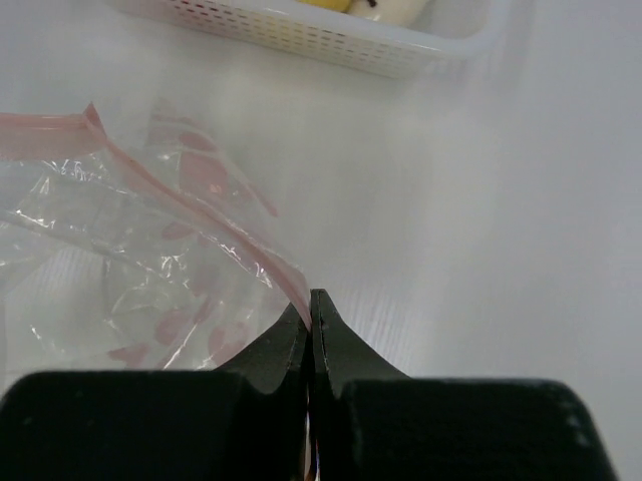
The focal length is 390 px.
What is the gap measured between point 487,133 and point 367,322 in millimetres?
205

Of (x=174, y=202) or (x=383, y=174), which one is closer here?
(x=174, y=202)

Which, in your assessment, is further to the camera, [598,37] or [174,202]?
[598,37]

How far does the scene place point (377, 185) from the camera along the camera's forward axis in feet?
1.127

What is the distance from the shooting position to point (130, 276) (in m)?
0.316

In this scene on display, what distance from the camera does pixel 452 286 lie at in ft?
1.115

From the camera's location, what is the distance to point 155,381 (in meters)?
0.034

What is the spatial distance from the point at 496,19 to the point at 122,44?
0.979 ft

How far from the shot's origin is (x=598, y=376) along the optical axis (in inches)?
13.57

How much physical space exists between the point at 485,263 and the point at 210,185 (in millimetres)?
247

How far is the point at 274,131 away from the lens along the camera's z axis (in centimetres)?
34.0

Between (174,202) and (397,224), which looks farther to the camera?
(397,224)

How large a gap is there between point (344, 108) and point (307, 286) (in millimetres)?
160

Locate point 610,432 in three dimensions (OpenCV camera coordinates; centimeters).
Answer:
(25.3, 16.5, 34.0)

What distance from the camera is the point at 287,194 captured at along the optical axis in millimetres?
334

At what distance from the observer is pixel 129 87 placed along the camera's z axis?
1.087 ft

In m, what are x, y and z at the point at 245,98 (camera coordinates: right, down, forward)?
(-0.066, -0.126, 0.340)

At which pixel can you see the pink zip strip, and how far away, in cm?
(201, 205), 32.2 cm
